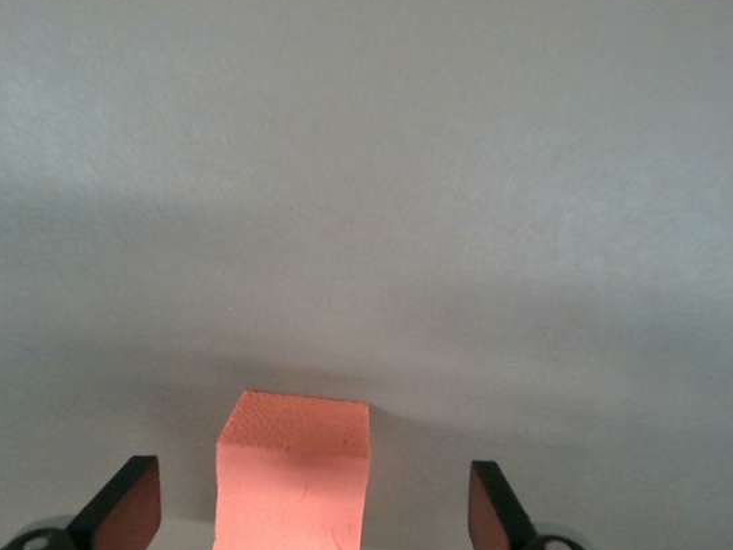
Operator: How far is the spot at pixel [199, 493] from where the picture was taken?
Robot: ~245 mm
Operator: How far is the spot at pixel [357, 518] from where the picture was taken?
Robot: ~188 mm
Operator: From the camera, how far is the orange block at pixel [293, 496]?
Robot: ~186 mm
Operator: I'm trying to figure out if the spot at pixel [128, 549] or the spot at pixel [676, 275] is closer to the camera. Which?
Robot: the spot at pixel [128, 549]
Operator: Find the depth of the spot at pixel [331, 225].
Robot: ~234 mm
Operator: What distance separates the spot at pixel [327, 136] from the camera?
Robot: ~230 mm
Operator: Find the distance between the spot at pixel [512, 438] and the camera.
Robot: ~245 mm
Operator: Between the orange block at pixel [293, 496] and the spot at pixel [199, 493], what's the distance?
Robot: ~83 mm
